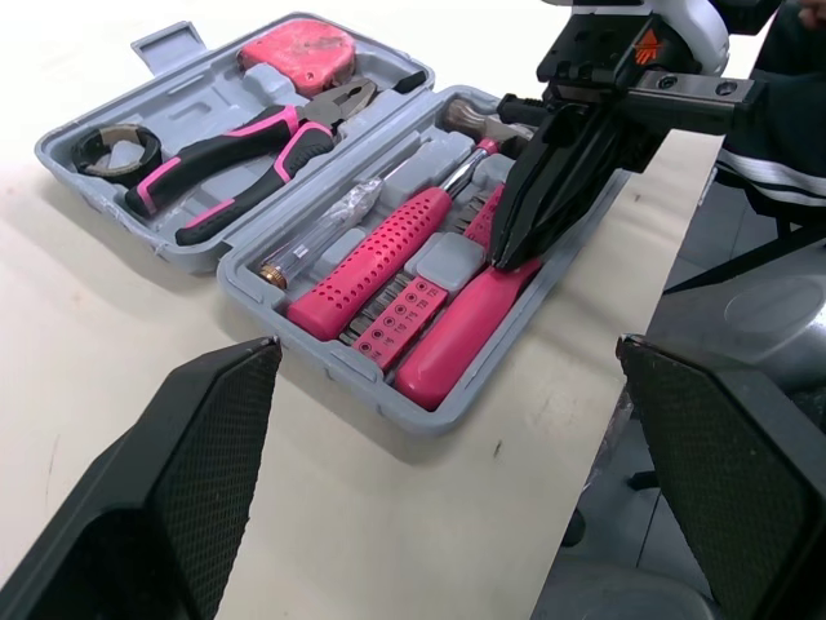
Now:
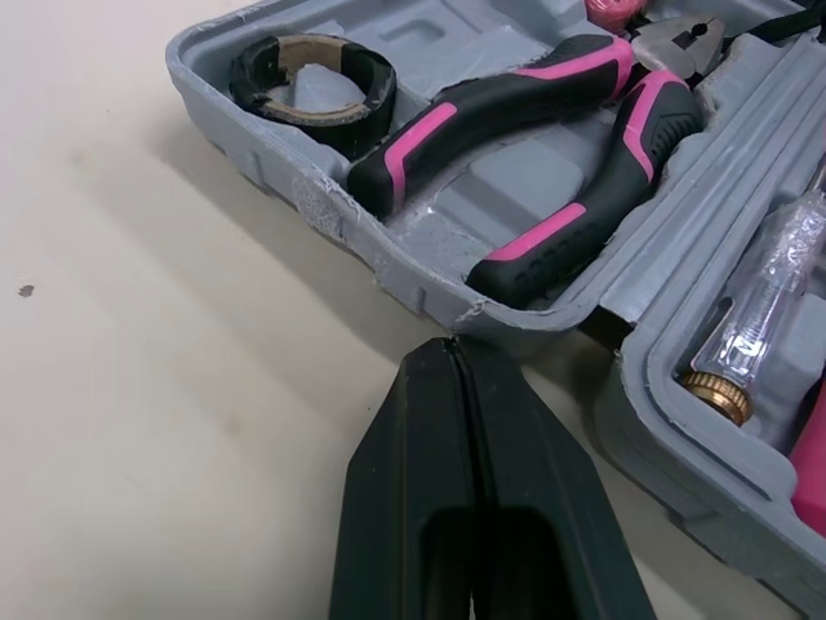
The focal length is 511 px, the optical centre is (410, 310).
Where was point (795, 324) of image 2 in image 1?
[337, 243]
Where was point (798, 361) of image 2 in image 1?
[329, 258]
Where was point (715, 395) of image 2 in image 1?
[267, 274]
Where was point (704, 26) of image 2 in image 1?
[359, 88]
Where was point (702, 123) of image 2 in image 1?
[331, 147]
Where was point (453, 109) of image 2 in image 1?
[178, 160]
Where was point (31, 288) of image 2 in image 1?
out of view
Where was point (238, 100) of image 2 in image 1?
[75, 166]
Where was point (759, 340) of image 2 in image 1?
[306, 249]
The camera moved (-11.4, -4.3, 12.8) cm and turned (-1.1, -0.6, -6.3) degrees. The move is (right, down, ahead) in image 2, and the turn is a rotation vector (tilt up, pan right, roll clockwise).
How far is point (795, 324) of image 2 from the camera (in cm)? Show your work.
Match in image 1: (337, 243)
Lens distortion: too large to triangulate
Depth by eye ~ 11.1 cm
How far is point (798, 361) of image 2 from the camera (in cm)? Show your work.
Match in image 1: (329, 258)
Lens distortion: too large to triangulate
Depth by eye ~ 10.6 cm
